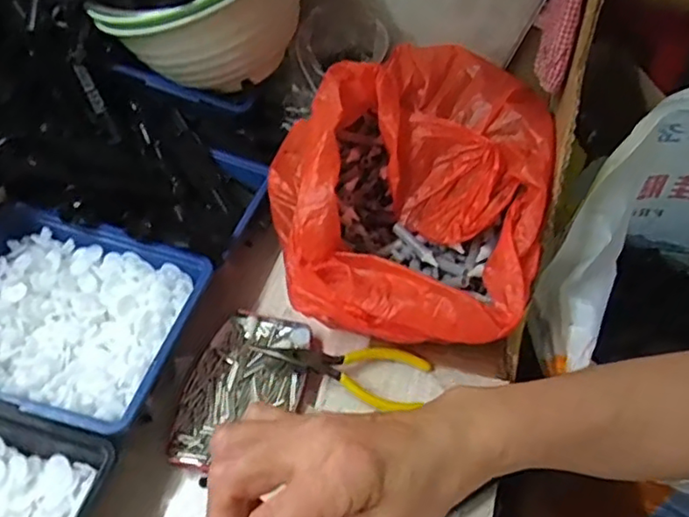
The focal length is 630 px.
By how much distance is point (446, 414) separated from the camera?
28.0 centimetres

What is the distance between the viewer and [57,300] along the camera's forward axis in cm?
45.9

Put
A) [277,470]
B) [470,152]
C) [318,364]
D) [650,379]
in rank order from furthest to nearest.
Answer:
[470,152] → [318,364] → [650,379] → [277,470]

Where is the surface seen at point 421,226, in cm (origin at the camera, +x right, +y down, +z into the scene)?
(6.0, -2.5, 48.7)

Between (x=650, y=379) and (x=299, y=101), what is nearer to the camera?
(x=650, y=379)

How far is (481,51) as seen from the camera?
1.892 feet

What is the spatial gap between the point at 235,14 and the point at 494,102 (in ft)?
0.702

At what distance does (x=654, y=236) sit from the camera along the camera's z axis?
82.9 cm

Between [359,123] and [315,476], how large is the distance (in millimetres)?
369

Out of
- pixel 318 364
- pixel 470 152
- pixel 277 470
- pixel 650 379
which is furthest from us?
pixel 470 152

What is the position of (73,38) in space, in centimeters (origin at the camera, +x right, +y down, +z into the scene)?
(-21.1, -17.1, 50.5)

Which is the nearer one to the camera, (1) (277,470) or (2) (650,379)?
(1) (277,470)

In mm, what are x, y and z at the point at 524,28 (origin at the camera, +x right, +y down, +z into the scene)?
(154, -196, 535)

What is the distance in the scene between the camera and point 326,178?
1.455 ft

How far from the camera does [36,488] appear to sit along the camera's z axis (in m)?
0.391

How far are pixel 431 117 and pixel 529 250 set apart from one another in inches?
5.30

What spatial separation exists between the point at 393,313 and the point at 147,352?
0.555 ft

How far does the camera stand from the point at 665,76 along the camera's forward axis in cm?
126.7

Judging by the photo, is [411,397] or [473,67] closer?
[411,397]

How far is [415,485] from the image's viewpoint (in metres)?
0.254

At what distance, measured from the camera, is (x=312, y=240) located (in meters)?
0.441

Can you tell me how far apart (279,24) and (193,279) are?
0.200m

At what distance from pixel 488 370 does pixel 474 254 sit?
0.289ft
